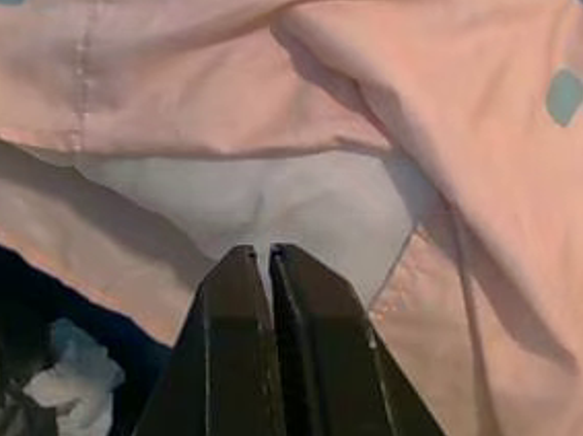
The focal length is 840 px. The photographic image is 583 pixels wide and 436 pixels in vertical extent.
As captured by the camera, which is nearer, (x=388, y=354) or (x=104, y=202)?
(x=388, y=354)

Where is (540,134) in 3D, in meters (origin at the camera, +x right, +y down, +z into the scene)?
(0.096, -0.033, 0.337)

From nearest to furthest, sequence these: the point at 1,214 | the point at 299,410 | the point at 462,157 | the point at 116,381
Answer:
the point at 299,410 < the point at 462,157 < the point at 1,214 < the point at 116,381

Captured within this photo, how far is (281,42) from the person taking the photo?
1.062ft

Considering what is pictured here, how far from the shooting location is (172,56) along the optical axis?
1.066 feet

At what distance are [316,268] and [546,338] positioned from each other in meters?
0.258

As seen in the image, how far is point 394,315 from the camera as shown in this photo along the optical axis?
0.347 metres

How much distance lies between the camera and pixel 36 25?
12.73 inches

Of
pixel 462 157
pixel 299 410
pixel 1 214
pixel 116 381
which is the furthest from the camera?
pixel 116 381

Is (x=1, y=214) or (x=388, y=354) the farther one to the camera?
(x=1, y=214)

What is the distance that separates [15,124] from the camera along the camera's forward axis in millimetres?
333

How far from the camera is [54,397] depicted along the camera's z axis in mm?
639

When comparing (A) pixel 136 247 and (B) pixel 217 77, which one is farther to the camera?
(A) pixel 136 247

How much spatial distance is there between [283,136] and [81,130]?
83 mm

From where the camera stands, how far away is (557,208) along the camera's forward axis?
1.096 ft

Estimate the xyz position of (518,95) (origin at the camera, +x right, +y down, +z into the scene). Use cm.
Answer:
(8.7, -4.8, 33.5)

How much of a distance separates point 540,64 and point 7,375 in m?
0.465

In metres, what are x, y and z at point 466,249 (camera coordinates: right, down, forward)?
(0.065, 0.011, 0.327)

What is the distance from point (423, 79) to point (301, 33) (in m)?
0.048

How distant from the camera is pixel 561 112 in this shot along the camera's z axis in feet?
1.128

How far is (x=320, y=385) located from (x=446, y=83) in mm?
255

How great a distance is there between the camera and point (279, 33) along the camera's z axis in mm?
324
